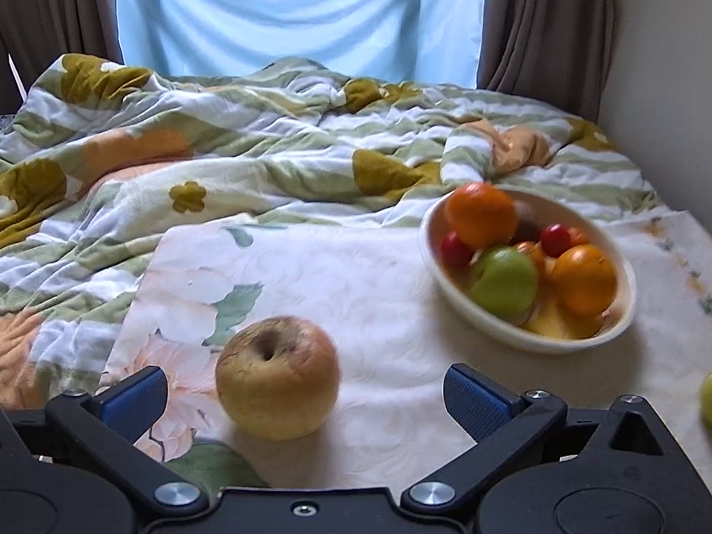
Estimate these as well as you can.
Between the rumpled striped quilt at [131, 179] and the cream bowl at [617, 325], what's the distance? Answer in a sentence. A straight line from the rumpled striped quilt at [131, 179] to the cream bowl at [617, 325] would be 75.7 centimetres long.
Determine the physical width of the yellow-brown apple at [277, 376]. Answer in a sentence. The yellow-brown apple at [277, 376] has a width of 6.6 centimetres.
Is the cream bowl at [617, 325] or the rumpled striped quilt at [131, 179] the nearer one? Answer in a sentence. Of the cream bowl at [617, 325] and the rumpled striped quilt at [131, 179], the camera is closer to the cream bowl.
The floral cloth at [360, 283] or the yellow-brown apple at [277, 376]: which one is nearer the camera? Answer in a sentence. In this photo, of the floral cloth at [360, 283] and the yellow-brown apple at [277, 376], the one closer to the camera is the yellow-brown apple.
